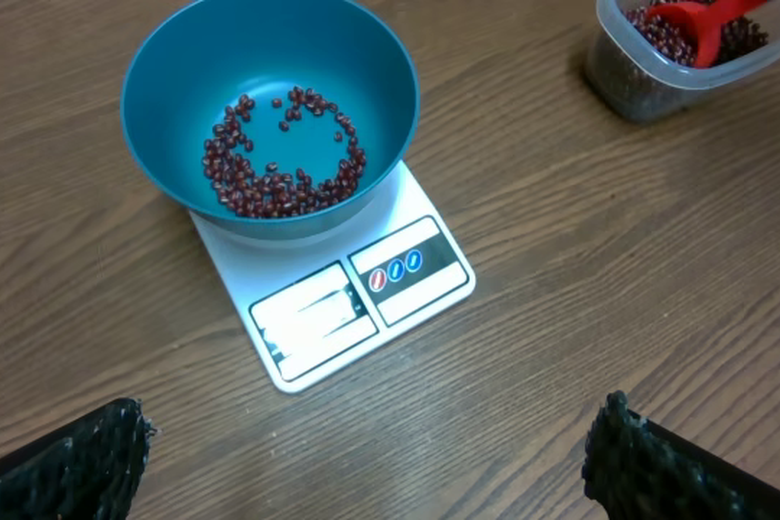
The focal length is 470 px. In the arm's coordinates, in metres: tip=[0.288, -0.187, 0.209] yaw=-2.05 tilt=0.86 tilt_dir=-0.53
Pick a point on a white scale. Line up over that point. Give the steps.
White scale: at (334, 289)
Where the gripper would land: (350, 449)
Gap right in the picture ≈ -0.014 m
Gap up in the picture ≈ 0.098 m
Picture right, in the arm's axes = (cos(yaw), sin(yaw)) = (cos(-2.05), sin(-2.05)) = (-0.461, -0.887)
Picture up, in the arm's axes = (-sin(yaw), cos(yaw)) = (0.887, -0.461)
Move = gap right × picture right + gap up × picture up = -0.014 × (-0.461, -0.887) + 0.098 × (0.887, -0.461) = (0.093, -0.033) m
Target = tip + move = (0.288, -0.187) + (0.093, -0.033) = (0.381, -0.220) m
Distance to move = √(0.093² + (-0.033)²) = 0.099 m
Lined up before moving (within 0.02 m)? 0.099 ≥ 0.02, so no
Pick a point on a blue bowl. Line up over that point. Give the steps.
Blue bowl: at (234, 48)
Where the gripper would land: (350, 449)
Gap right in the picture ≈ -0.088 m
Gap up in the picture ≈ 0.249 m
Picture right, in the arm's axes = (cos(yaw), sin(yaw)) = (cos(-2.05), sin(-2.05)) = (-0.461, -0.887)
Picture up, in the arm's axes = (-sin(yaw), cos(yaw)) = (0.887, -0.461)
Move = gap right × picture right + gap up × picture up = -0.088 × (-0.461, -0.887) + 0.249 × (0.887, -0.461) = (0.261, -0.037) m
Target = tip + move = (0.288, -0.187) + (0.261, -0.037) = (0.549, -0.224) m
Distance to move = √(0.261² + (-0.037)²) = 0.264 m
Lined up before moving (within 0.02 m)? 0.264 ≥ 0.02, so no
